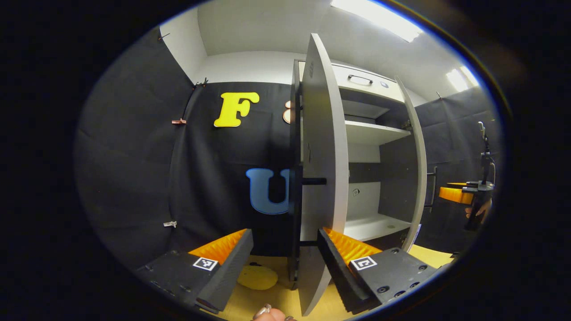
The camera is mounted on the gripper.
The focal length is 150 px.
From the lens, the surface at (205, 141) is about 757 mm away.
The distance from the camera to the surface at (221, 96) is 817 mm.
The surface at (198, 186) appears at a camera distance of 714 mm.
In the comparison between the surface at (194, 122) and the surface at (286, 79), the closer to the camera is the surface at (194, 122).
The straight-line distance between the surface at (248, 130) and the surface at (221, 96) is 368 mm.
The Euclidean distance from the surface at (205, 141) to the surface at (286, 79) measures 803 mm.
